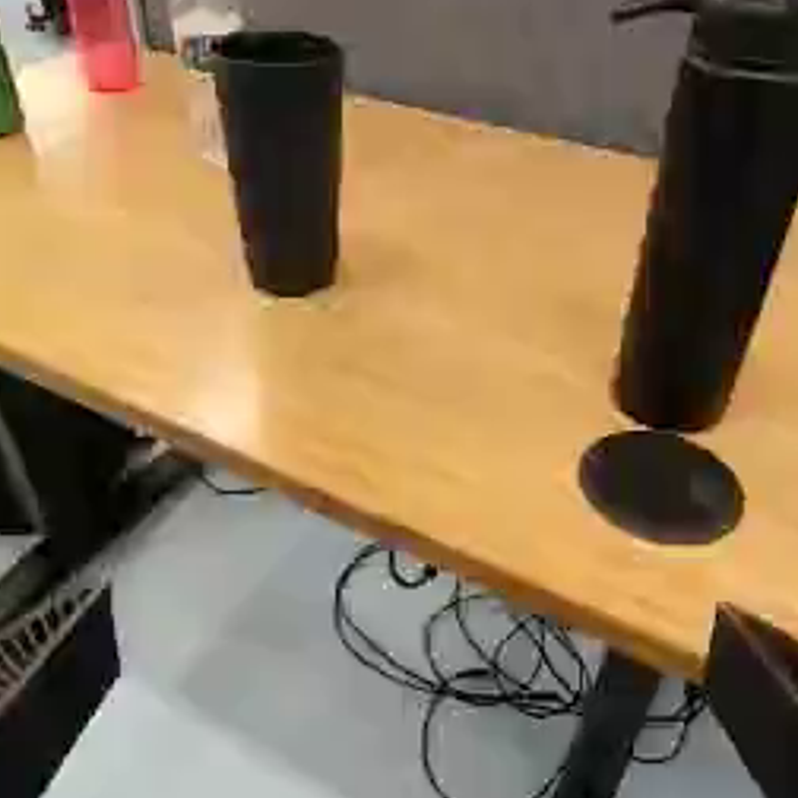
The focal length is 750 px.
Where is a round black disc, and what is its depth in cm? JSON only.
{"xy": [660, 486], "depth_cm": 43.2}
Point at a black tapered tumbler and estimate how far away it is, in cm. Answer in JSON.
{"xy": [280, 178], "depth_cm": 51.8}
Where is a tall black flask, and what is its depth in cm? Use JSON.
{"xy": [733, 207], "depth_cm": 38.0}
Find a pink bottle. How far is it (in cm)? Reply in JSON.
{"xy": [99, 11], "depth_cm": 86.3}
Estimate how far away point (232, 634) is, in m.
1.156
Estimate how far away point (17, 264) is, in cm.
60.9
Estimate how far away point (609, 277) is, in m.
0.624
